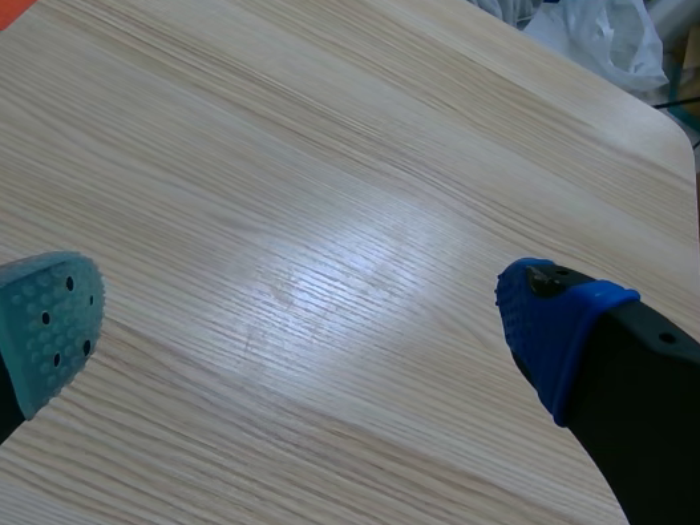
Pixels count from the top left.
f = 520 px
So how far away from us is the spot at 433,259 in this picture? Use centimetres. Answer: 34.7 centimetres
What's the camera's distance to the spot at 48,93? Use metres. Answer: 0.300 metres
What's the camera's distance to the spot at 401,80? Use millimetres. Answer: 408 millimetres
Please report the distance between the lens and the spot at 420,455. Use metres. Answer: 0.289 metres
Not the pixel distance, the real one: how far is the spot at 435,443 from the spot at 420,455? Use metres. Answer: 0.012 metres
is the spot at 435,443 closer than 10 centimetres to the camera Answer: no
